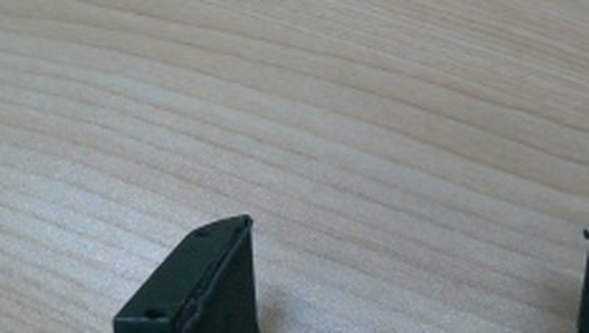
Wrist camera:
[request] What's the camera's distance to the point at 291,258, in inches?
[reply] It's roughly 4.5 inches from the lens.
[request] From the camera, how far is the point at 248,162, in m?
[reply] 0.129 meters from the camera.
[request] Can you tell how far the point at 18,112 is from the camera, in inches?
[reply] The camera is 5.7 inches from the point at 18,112.
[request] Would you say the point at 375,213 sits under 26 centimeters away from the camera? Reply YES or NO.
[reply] YES.
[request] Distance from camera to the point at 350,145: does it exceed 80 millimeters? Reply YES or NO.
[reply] YES.
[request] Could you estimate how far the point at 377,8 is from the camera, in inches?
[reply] That's 6.1 inches.
